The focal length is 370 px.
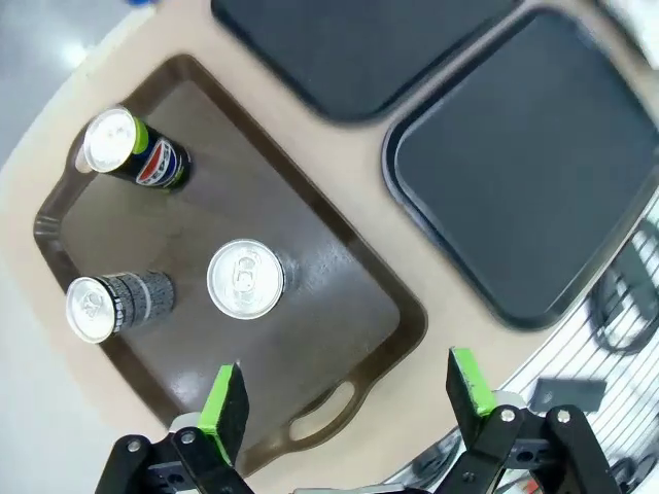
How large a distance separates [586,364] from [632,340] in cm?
11.3

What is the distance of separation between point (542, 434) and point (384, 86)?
344 mm

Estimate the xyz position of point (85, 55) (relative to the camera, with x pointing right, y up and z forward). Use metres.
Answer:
(-0.326, 0.274, 0.348)

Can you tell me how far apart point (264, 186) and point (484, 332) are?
268 millimetres

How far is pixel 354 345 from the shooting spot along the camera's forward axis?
1.177ft

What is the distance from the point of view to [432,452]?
1.621 ft

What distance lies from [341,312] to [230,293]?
14.3cm

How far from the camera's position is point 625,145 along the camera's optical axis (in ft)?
1.12

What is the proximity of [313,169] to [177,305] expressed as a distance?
19.6 centimetres

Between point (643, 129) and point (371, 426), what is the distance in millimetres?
500

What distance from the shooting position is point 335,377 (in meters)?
0.36

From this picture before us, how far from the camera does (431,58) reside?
0.34 meters

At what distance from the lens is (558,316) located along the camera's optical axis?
13.81 inches

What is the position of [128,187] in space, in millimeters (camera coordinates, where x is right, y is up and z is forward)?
(-226, 85, 354)

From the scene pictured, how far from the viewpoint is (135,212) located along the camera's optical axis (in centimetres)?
35.6

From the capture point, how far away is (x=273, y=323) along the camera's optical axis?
14.13 inches

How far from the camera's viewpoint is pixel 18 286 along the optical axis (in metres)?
0.37

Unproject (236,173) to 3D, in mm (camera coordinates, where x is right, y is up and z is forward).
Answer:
(-99, 92, 351)
